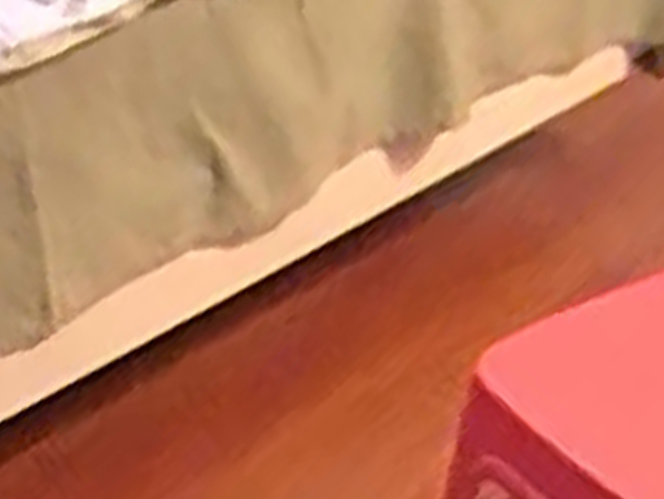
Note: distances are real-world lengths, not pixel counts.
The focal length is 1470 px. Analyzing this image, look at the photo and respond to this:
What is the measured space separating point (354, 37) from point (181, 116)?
17.3 cm

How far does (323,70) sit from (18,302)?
1.124ft

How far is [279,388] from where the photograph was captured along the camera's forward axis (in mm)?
1669

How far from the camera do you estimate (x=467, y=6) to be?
1.338 meters

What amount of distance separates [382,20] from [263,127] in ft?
0.498

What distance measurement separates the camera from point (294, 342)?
1.728 metres

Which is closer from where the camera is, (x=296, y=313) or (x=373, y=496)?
(x=373, y=496)

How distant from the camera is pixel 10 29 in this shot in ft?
3.255

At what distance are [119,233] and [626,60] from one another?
0.797 metres

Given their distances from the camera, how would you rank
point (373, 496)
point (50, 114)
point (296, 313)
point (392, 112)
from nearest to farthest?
1. point (50, 114)
2. point (392, 112)
3. point (373, 496)
4. point (296, 313)

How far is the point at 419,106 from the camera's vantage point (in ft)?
4.462

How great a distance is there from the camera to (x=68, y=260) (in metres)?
1.070

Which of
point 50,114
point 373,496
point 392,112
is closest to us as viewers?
point 50,114

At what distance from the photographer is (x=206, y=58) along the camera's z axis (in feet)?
3.847

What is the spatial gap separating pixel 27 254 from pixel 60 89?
11.9 centimetres

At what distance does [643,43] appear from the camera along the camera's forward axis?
5.472 feet

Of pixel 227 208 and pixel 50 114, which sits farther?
pixel 227 208

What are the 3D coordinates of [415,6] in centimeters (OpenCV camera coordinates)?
(7.5, -21.7, 134.7)

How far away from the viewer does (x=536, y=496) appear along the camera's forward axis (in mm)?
940

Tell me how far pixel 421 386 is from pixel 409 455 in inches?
3.07

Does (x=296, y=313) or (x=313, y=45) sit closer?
(x=313, y=45)

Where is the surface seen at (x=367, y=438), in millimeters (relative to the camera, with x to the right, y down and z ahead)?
(39, 209, 1621)

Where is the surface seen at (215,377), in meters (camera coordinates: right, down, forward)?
(-0.135, 0.149, 1.708)
